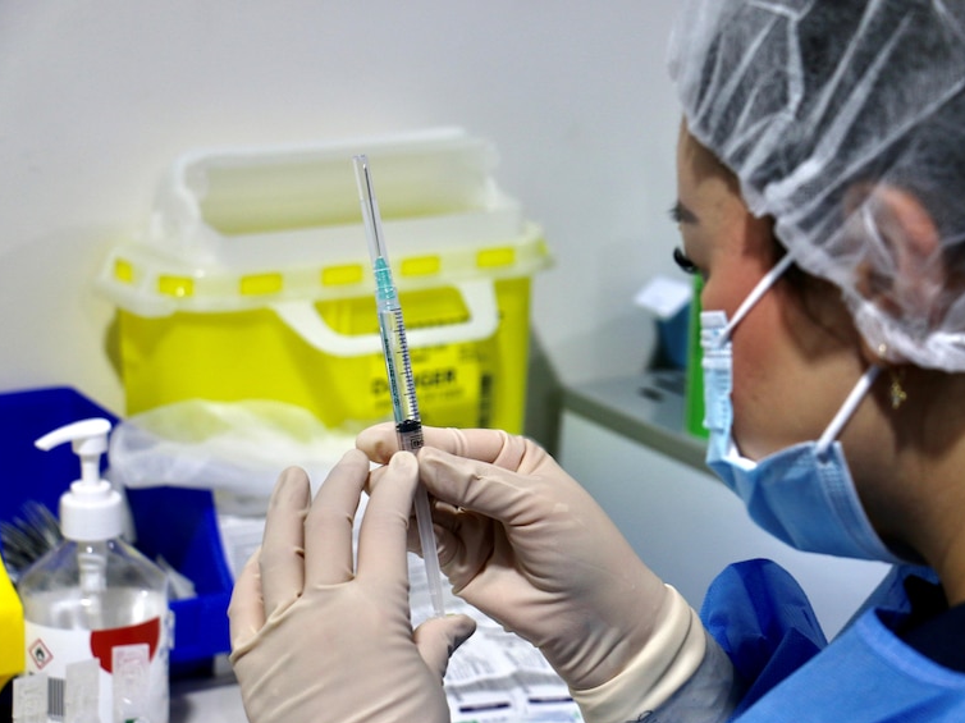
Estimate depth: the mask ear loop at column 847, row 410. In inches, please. ~28.4 inches.
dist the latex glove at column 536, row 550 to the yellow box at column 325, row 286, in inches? ~12.7 inches.
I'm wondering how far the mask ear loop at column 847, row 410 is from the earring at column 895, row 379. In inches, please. ~0.9 inches.
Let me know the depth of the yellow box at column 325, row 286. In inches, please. ~41.6 inches.
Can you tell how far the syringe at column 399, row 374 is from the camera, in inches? ~31.7 inches.
